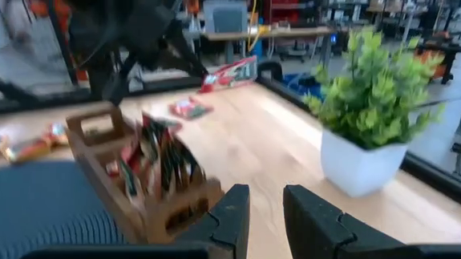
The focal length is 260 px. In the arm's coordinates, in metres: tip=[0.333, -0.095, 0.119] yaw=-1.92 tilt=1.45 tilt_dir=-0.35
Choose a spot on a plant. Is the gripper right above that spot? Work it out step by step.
Plant: at (374, 95)
Where the gripper would land: below the image
Gap right in the image ≈ 0.104 m
Gap up in the image ≈ 0.128 m
Image right, in the arm's axes = (cos(yaw), sin(yaw)) = (cos(-1.92), sin(-1.92)) = (-0.342, -0.940)
Image up, in the arm's axes = (-sin(yaw), cos(yaw)) = (0.940, -0.342)
Move = gap right × image right + gap up × image up = 0.104 × (-0.342, -0.940) + 0.128 × (0.940, -0.342) = (0.085, -0.142) m
New position = tip + move = (0.333, -0.095) + (0.085, -0.142) = (0.418, -0.237) m
Length of the move = √(0.085² + (-0.142)²) = 0.165 m
Lined up (within 0.02 m)? 0.165 ≥ 0.02, so no
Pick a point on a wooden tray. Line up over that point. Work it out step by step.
Wooden tray: at (147, 227)
Where the gripper would land: below the image
Gap right in the image ≈ -0.081 m
Gap up in the image ≈ 0.050 m
Image right, in the arm's axes = (cos(yaw), sin(yaw)) = (cos(-1.92), sin(-1.92)) = (-0.342, -0.940)
Image up, in the arm's axes = (-sin(yaw), cos(yaw)) = (0.940, -0.342)
Move = gap right × image right + gap up × image up = -0.081 × (-0.342, -0.940) + 0.050 × (0.940, -0.342) = (0.075, 0.059) m
New position = tip + move = (0.333, -0.095) + (0.075, 0.059) = (0.408, -0.036) m
Length of the move = √(0.075² + 0.059²) = 0.095 m
Lined up before moving (within 0.02 m)? 0.095 ≥ 0.02, so no
